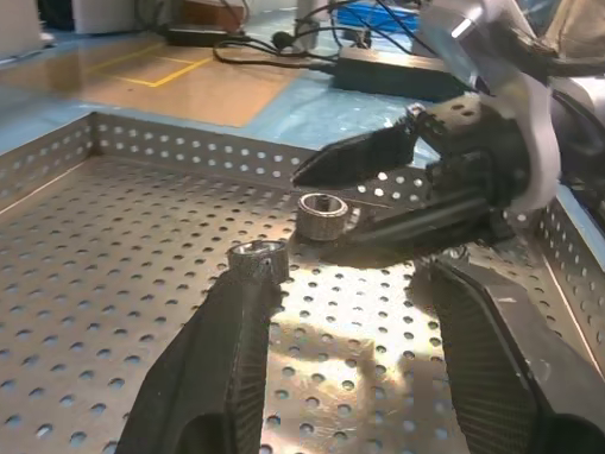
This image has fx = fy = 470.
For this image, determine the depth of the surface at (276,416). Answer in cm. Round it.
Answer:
About 21 centimeters.
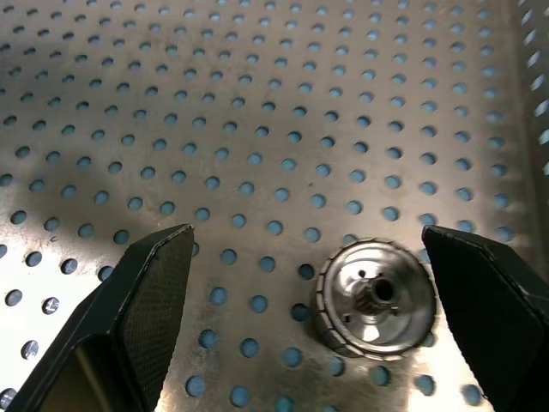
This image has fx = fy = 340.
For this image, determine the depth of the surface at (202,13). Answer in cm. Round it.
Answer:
About 20 centimeters.
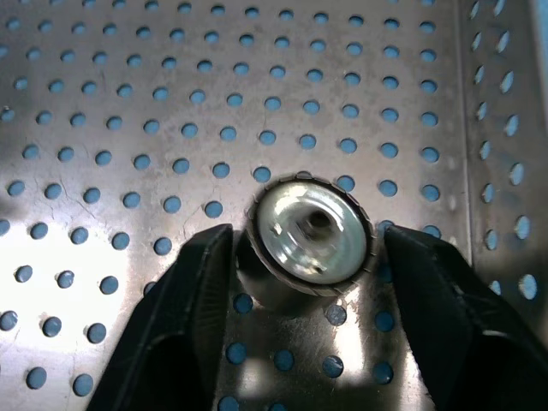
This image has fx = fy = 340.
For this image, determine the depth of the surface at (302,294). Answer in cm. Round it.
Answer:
About 9 centimeters.
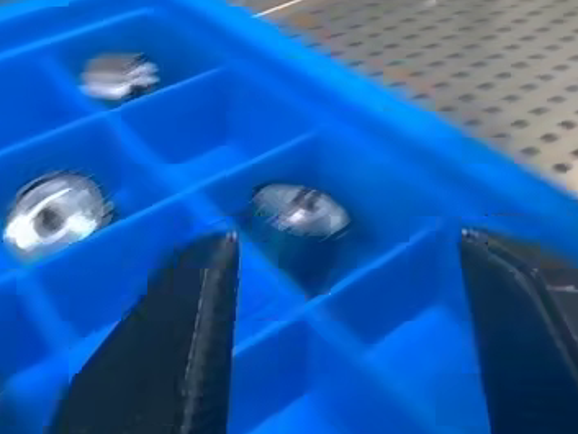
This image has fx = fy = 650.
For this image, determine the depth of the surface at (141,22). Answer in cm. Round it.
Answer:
About 27 centimeters.
